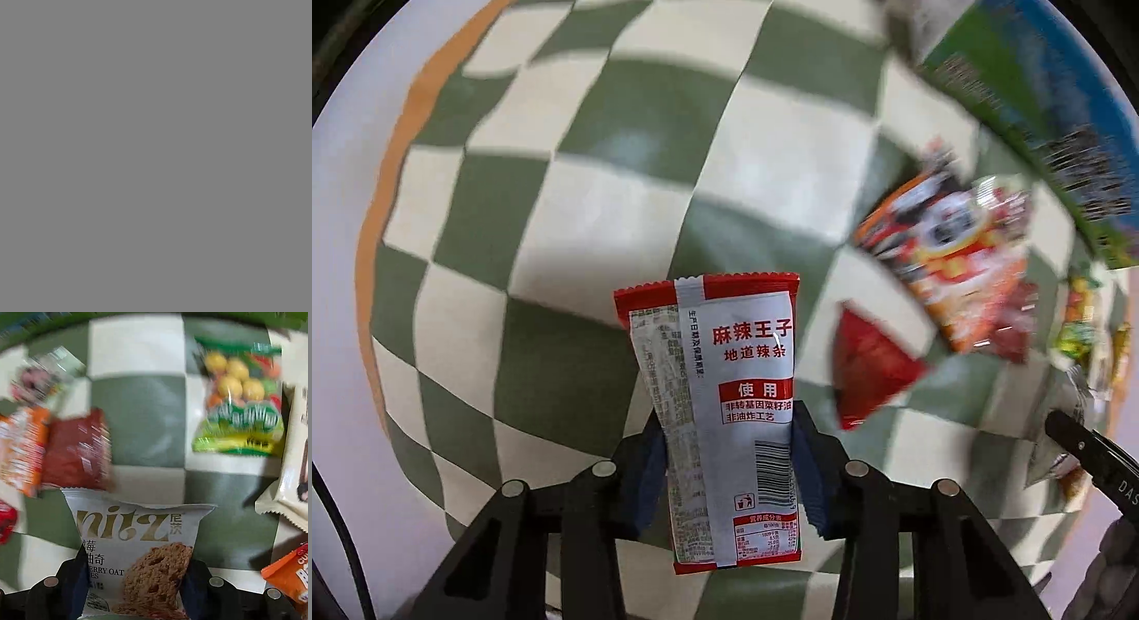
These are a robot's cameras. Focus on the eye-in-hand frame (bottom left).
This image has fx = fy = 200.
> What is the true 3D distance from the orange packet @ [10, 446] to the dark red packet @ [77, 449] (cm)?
5.9 centimeters
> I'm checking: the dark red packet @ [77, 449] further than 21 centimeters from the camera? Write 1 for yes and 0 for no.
0
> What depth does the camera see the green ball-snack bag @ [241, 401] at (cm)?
10.5 centimeters
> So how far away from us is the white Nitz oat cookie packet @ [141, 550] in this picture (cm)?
8.5 centimeters
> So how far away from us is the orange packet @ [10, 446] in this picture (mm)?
128 millimeters
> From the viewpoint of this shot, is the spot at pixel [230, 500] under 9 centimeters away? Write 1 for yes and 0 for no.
0
